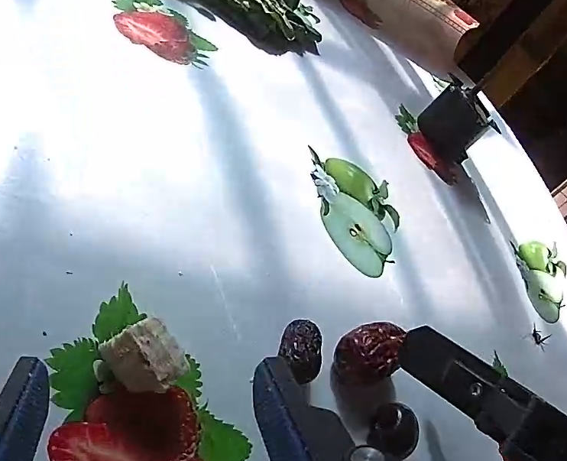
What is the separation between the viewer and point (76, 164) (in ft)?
0.612

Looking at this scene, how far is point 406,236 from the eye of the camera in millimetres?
312

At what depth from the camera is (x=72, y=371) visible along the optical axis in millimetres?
140

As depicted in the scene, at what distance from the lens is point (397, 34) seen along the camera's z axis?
0.612 m

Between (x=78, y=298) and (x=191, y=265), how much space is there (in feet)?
0.171

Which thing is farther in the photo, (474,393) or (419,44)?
(419,44)

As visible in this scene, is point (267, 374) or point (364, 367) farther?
point (364, 367)

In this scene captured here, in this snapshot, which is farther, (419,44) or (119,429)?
(419,44)

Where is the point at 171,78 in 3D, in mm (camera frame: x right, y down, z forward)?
(-62, -89, 258)

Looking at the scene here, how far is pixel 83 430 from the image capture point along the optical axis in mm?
131

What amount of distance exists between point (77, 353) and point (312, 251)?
0.439ft

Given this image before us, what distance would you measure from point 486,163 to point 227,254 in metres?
0.413

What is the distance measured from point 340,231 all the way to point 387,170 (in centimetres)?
10.3

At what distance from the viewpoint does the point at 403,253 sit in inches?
11.68

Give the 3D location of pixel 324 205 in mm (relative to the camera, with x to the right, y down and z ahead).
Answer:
(24, -14, 272)

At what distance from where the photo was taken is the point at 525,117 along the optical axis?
1290 millimetres

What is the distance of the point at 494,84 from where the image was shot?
1291 mm
